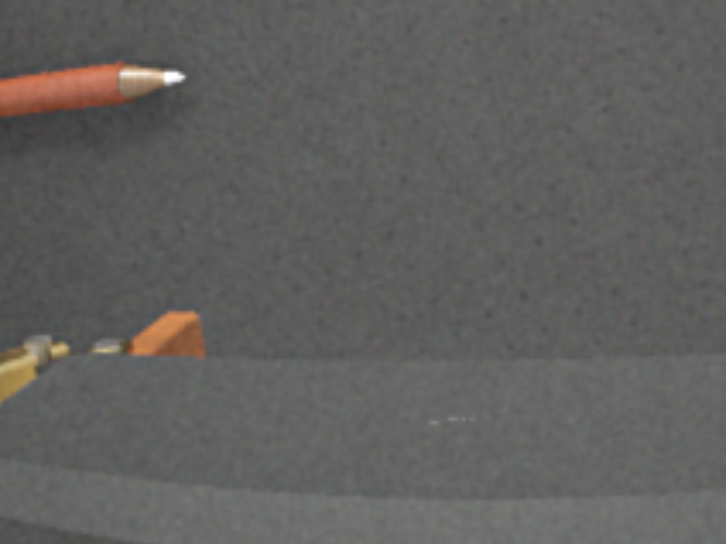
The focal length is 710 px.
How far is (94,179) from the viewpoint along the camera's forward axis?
0.628 ft

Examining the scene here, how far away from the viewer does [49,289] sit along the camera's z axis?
0.676 ft

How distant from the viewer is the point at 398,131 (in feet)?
0.545

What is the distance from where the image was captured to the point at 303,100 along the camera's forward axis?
170 millimetres

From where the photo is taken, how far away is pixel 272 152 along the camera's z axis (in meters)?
0.176

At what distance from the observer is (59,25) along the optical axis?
182 mm

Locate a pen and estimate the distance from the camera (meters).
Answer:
(18, 97), 0.180 meters

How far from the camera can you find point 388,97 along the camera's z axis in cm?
16.4
